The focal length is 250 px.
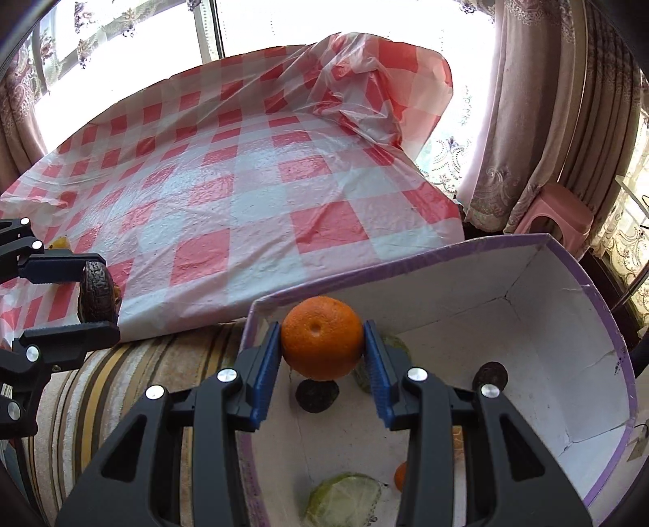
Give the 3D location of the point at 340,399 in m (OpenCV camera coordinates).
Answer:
(0.016, 0.126, 0.214)

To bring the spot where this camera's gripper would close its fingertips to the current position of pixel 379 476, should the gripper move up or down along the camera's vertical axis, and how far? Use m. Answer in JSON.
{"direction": "down", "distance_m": 0.150}

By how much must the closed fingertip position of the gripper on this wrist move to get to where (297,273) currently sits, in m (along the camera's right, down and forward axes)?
(-0.020, -0.032, 0.048)

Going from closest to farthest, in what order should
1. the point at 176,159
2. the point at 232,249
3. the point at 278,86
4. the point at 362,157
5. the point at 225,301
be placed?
1. the point at 225,301
2. the point at 232,249
3. the point at 362,157
4. the point at 176,159
5. the point at 278,86

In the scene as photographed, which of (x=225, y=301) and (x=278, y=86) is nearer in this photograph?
(x=225, y=301)

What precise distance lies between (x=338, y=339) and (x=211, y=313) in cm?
10.5

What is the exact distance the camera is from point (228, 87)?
1.514ft

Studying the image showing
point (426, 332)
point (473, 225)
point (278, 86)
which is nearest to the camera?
point (426, 332)

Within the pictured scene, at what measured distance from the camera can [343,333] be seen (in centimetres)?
10.4

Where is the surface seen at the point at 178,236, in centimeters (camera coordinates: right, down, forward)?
(-14.5, -3.0, 21.8)

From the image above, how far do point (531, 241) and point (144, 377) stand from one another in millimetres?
352

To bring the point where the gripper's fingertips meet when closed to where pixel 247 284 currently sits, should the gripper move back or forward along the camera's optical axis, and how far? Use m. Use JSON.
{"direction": "forward", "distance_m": 0.046}

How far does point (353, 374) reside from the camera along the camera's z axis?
8.93 inches

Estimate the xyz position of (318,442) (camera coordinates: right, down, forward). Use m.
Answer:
(-0.005, 0.159, 0.186)

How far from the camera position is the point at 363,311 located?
202mm

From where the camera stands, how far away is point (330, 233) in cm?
20.1

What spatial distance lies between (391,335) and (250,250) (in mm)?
151

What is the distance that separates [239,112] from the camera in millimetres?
477

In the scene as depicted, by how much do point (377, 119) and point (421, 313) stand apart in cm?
24.2

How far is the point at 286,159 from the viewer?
298mm

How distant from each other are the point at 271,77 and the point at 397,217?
1.627 feet

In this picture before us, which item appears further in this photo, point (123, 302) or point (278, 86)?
point (278, 86)

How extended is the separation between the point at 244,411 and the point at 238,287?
119 mm

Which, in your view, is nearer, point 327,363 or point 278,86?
point 327,363

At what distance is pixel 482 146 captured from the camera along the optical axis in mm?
774

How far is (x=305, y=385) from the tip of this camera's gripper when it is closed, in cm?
10.9

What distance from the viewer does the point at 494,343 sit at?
23.1 centimetres
